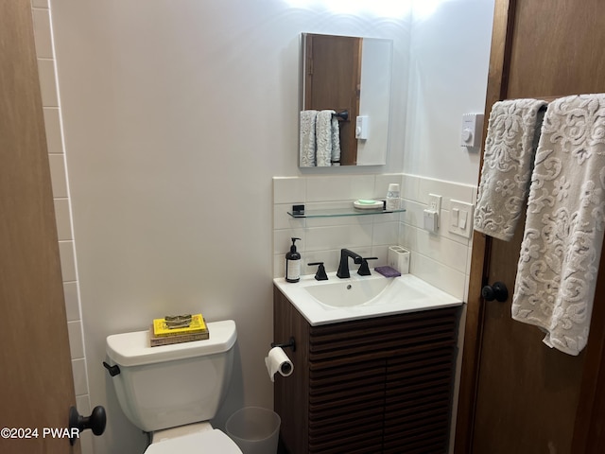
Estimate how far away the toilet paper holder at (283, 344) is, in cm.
180.6
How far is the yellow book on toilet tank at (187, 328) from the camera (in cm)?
175.3
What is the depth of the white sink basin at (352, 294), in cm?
197.9
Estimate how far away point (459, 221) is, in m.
1.705
